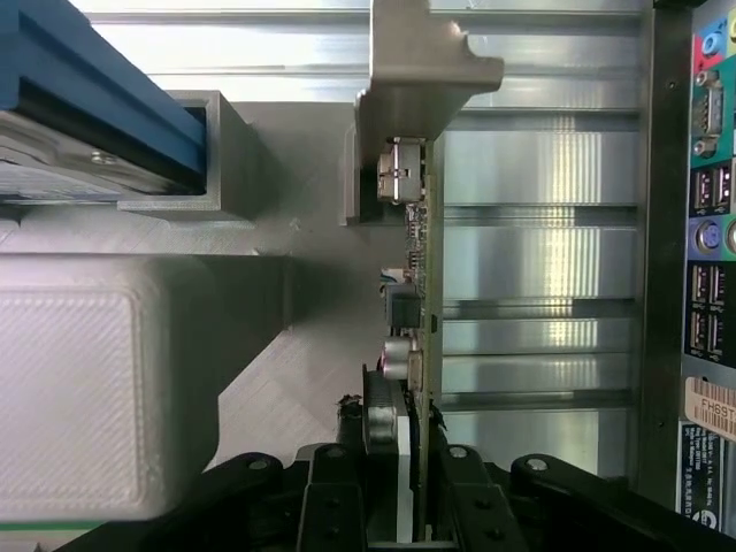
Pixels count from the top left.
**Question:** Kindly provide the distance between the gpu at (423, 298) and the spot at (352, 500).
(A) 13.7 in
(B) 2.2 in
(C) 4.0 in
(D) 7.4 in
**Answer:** B

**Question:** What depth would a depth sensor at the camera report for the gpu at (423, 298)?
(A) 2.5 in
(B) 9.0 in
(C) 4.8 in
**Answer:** C

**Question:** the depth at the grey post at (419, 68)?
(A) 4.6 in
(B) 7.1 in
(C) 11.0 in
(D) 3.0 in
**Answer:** D

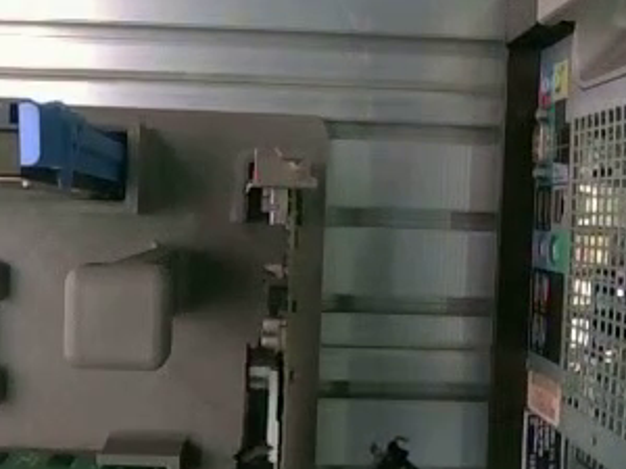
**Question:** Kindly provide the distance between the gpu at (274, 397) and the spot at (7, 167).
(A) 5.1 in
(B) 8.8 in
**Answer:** A

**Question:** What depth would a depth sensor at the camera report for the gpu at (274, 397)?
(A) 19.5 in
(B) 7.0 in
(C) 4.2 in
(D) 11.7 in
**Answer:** D

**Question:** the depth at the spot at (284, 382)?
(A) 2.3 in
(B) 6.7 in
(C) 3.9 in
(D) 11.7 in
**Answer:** D

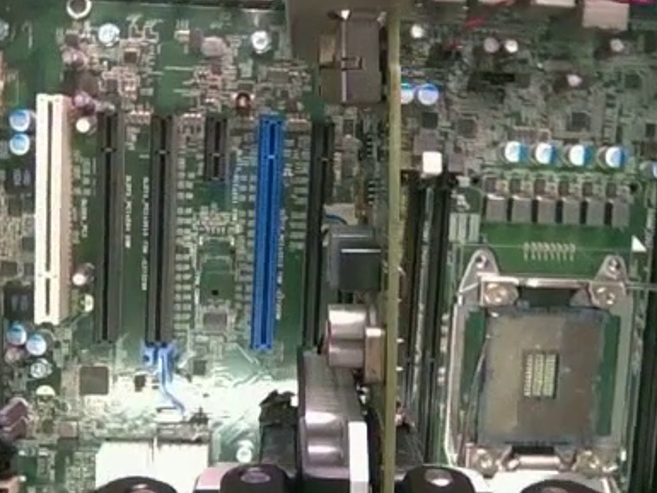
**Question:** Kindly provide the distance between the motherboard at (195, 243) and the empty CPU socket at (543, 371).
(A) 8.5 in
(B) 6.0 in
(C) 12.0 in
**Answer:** B

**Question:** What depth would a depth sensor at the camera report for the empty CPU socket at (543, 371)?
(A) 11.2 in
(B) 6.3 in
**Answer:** A

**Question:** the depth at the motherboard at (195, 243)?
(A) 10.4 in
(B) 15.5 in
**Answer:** A

